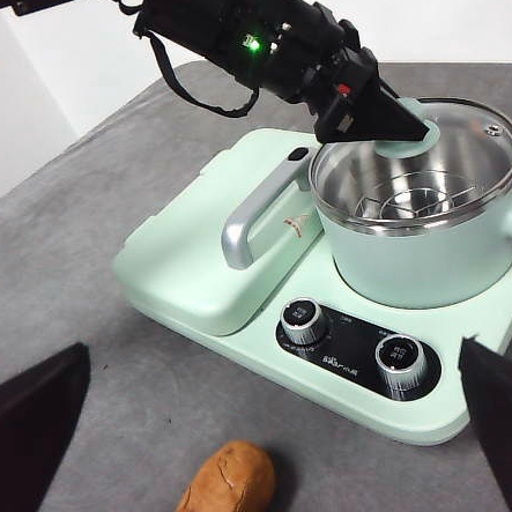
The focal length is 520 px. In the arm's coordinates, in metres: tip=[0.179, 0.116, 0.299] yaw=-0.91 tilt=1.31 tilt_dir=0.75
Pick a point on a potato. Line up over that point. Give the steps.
Potato: at (229, 481)
Where the gripper would land: below the image
Gap right in the image ≈ -0.108 m
Gap up in the image ≈ 0.102 m
Image right, in the arm's axes = (cos(yaw), sin(yaw)) = (cos(-0.91), sin(-0.91)) = (0.614, -0.790)
Image up, in the arm's axes = (-sin(yaw), cos(yaw)) = (0.790, 0.614)
Move = gap right × image right + gap up × image up = -0.108 × (0.614, -0.790) + 0.102 × (0.790, 0.614) = (0.014, 0.148) m
Target = tip + move = (0.179, 0.116) + (0.014, 0.148) = (0.193, 0.264) m
Distance to move = √(0.014² + 0.148²) = 0.149 m
Lined up before the move (within 0.02 m)? 0.149 ≥ 0.02, so no
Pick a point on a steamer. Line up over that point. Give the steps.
Steamer: at (421, 252)
Where the gripper would land: below the image
Gap right in the image ≈ 0.055 m
Gap up in the image ≈ 0.203 m
Image right, in the arm's axes = (cos(yaw), sin(yaw)) = (cos(-0.91), sin(-0.91)) = (0.614, -0.790)
Image up, in the arm's axes = (-sin(yaw), cos(yaw)) = (0.790, 0.614)
Move = gap right × image right + gap up × image up = 0.055 × (0.614, -0.790) + 0.203 × (0.790, 0.614) = (0.194, 0.081) m
Target = tip + move = (0.179, 0.116) + (0.194, 0.081) = (0.373, 0.197) m
Distance to move = √(0.194² + 0.081²) = 0.210 m
Lined up before the move (within 0.02 m)? 0.210 ≥ 0.02, so no
